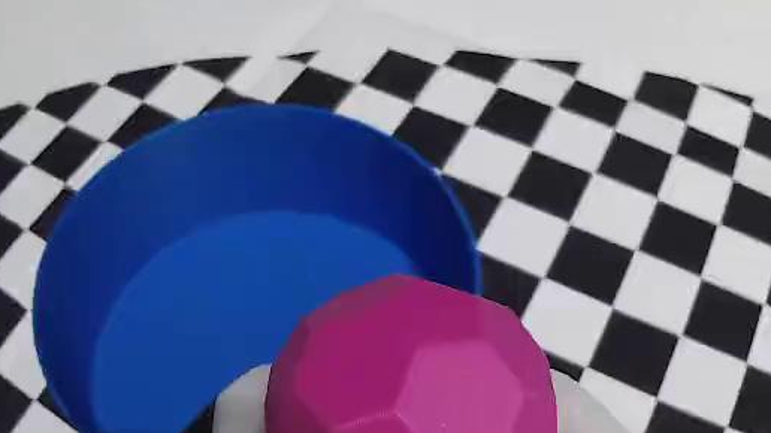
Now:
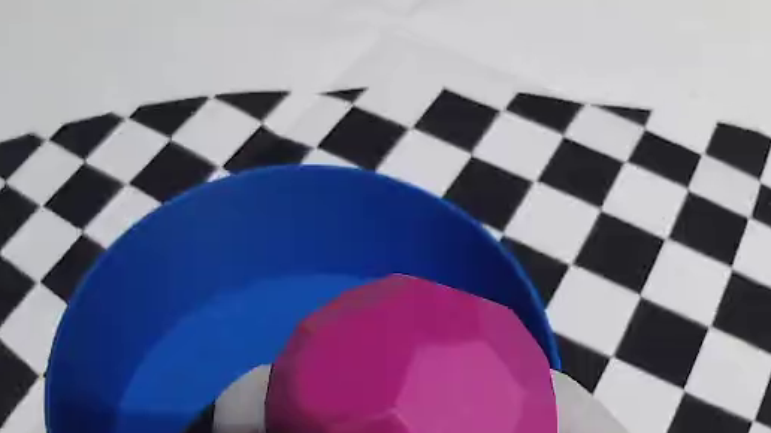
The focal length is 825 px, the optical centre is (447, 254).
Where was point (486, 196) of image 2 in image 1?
[426, 139]
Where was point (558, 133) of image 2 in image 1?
[492, 84]
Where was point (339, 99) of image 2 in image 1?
[294, 61]
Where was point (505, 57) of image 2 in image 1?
[446, 20]
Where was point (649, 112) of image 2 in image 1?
[578, 64]
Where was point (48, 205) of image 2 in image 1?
[34, 163]
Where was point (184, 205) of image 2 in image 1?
[152, 146]
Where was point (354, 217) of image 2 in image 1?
[305, 153]
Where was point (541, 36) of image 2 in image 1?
[479, 1]
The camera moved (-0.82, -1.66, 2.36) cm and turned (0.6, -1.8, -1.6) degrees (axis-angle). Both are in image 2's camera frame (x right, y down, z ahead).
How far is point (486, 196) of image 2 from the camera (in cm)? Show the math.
In image 1: (426, 139)
Lens distortion: small
Without the rotation = (426, 139) rotated by (-0.6, 1.8, 1.6) degrees = (455, 148)
Shift in y = 148 - 196 = -48 px
Pixels from centre = 148 - 254 = -106 px
Depth = (focal length * move down - pixels from centre * move ahead) / shift = (825 * (-1.66) - (-106) * 2.36) / (-48) = (-1369.5 - (-250.16)) / (-48) = -1119.34 / (-48) = 23.3 cm
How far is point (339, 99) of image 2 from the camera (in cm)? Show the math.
In image 1: (294, 61)
Lens distortion: too large to triangulate
Depth: about 24.8 cm
